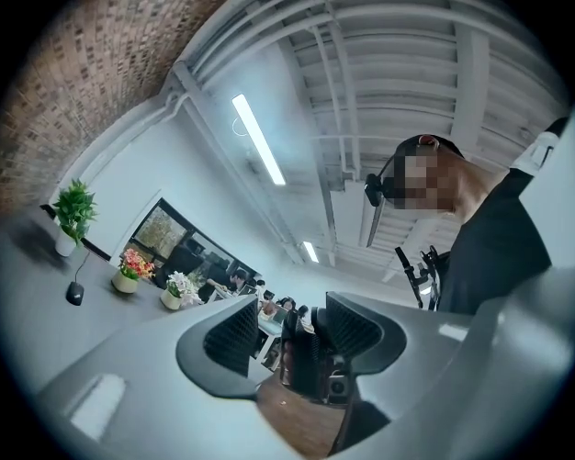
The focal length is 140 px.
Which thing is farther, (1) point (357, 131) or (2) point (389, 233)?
(2) point (389, 233)

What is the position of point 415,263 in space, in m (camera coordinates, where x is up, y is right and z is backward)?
(-0.758, 2.914, -2.440)

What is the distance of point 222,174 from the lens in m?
2.67

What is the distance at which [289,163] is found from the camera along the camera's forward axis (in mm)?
2199

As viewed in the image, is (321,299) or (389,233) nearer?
(389,233)

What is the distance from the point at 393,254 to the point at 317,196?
2411 millimetres

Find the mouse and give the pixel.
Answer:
(76,294)

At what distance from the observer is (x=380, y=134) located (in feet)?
4.01

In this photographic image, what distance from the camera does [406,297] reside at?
121.87 inches

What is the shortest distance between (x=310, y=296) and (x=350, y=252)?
6.256ft

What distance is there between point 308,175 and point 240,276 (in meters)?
2.17

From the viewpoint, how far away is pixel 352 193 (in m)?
1.81

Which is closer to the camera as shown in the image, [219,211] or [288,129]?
[288,129]

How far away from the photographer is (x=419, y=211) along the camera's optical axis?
166.1 centimetres

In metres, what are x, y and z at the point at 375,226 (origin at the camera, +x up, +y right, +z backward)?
(0.063, 1.491, -2.126)

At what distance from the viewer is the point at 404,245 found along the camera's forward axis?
2.31 metres

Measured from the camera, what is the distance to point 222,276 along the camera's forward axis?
255.7 cm

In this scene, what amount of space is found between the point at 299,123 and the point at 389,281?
15.424ft
